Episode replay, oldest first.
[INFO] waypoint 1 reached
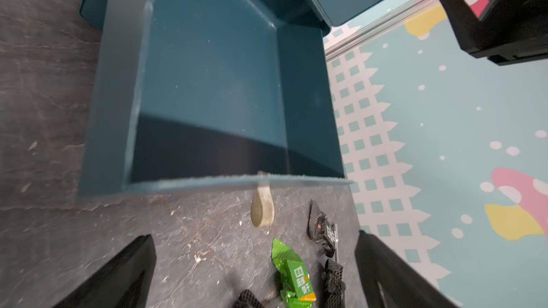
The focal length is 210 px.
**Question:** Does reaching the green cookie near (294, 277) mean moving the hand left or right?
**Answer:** right

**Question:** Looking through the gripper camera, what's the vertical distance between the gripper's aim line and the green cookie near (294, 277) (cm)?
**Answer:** 17.4 cm down

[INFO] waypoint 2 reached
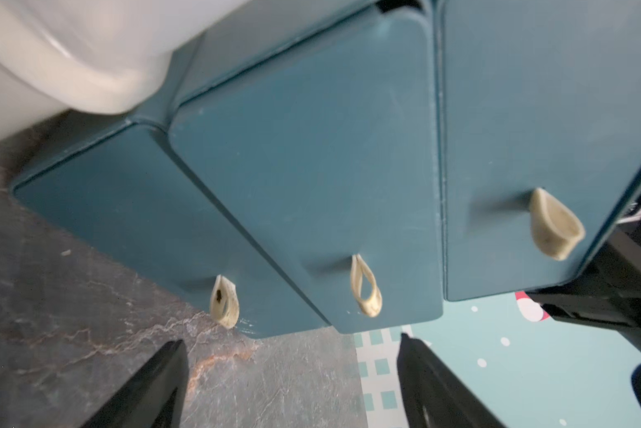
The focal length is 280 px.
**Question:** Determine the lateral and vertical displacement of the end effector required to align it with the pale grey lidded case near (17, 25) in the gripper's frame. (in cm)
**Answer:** 5.2 cm to the left; 9.2 cm up

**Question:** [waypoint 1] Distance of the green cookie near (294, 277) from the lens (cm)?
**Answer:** 25.2 cm

